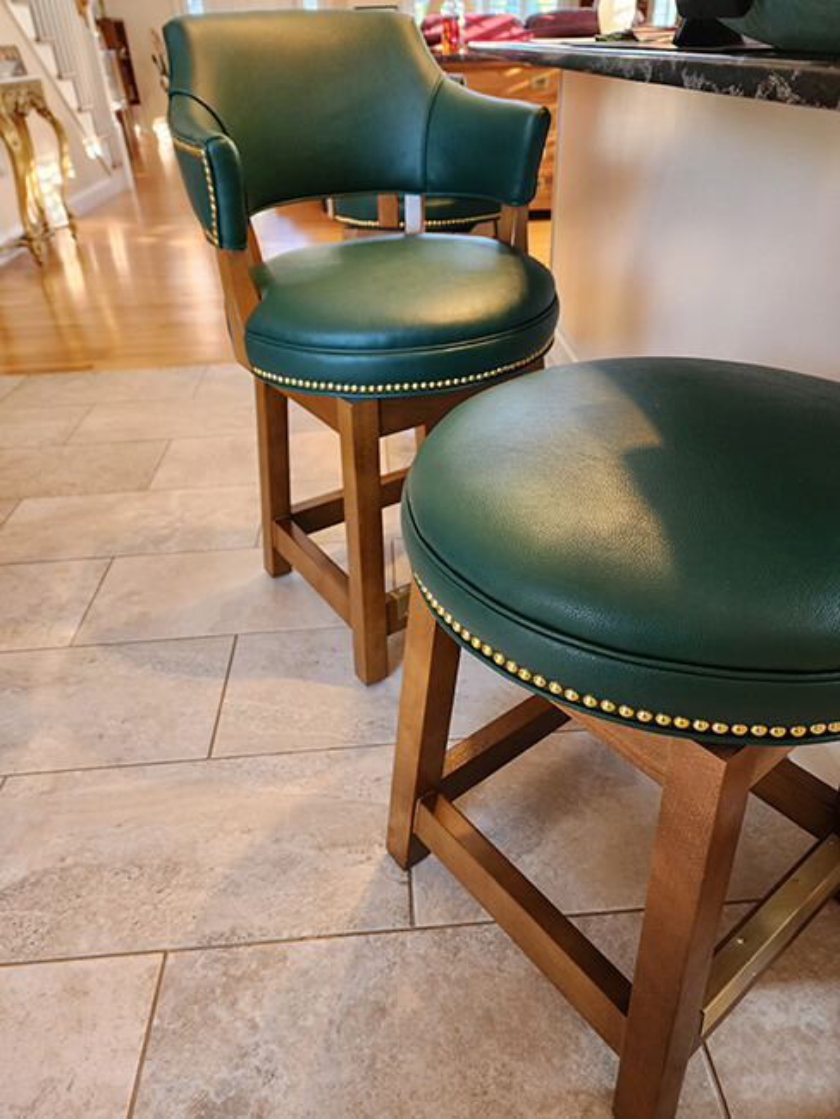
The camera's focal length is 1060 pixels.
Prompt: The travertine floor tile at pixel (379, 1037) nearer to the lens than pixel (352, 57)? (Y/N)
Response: Y

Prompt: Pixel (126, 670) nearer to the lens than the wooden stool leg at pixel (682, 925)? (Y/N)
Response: N

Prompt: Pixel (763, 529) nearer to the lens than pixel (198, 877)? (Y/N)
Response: Y

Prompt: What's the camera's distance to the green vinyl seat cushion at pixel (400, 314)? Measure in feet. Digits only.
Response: 4.6

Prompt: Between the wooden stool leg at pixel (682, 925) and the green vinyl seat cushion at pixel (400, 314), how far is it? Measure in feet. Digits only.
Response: 2.7

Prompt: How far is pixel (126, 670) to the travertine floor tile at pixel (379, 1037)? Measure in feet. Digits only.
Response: 2.6

